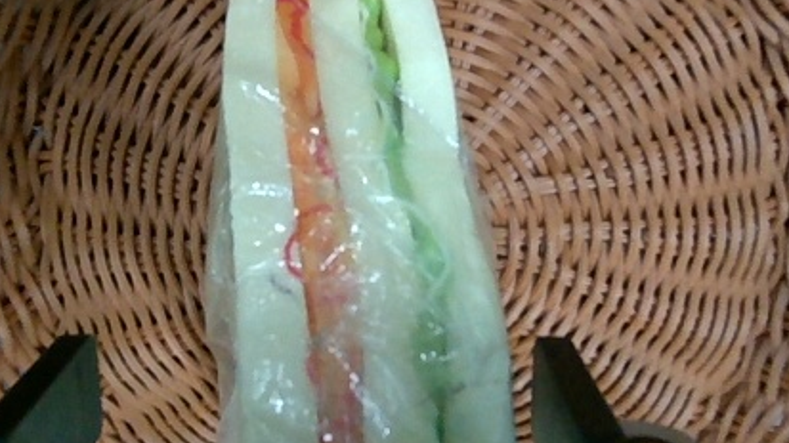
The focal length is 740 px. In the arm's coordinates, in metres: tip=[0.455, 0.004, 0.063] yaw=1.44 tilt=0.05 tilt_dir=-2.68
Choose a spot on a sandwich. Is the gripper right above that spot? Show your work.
Sandwich: at (342, 304)
Going straight down, the gripper lands at: (321, 359)
Offset right in the picture ~ 0.007 m
Offset up in the picture ~ 0.024 m
Picture right, in the arm's axes = (cos(yaw), sin(yaw)) = (cos(1.44), sin(1.44)) = (0.130, 0.991)
Picture up, in the arm's axes = (-sin(yaw), cos(yaw)) = (-0.991, 0.130)
Move = offset right * picture right + offset up * picture up = 0.007 * (0.130, 0.991) + 0.024 * (-0.991, 0.130) = (-0.023, 0.010) m
New position = tip + move = (0.455, 0.004) + (-0.023, 0.010) = (0.432, 0.014) m
Distance to move = sqrt((-0.023)**2 + 0.010**2) = 0.025 m
Lined up (within 0.02 m)? 0.025 >= 0.02, so no
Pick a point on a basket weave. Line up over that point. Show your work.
Basket weave: at (677, 37)
Going straight down, the gripper lands at: (321, 359)
Offset right in the picture ~ 0.093 m
Offset up in the picture ~ 0.070 m
Picture right, in the arm's axes = (cos(yaw), sin(yaw)) = (cos(1.44), sin(1.44)) = (0.130, 0.991)
Picture up, in the arm's axes = (-sin(yaw), cos(yaw)) = (-0.991, 0.130)
Move = offset right * picture right + offset up * picture up = 0.093 * (0.130, 0.991) + 0.070 * (-0.991, 0.130) = (-0.057, 0.101) m
New position = tip + move = (0.455, 0.004) + (-0.057, 0.101) = (0.398, 0.105) m
Distance to move = sqrt((-0.057)**2 + 0.101**2) = 0.116 m
Lined up before the move (within 0.02 m)? 0.116 >= 0.02, so no
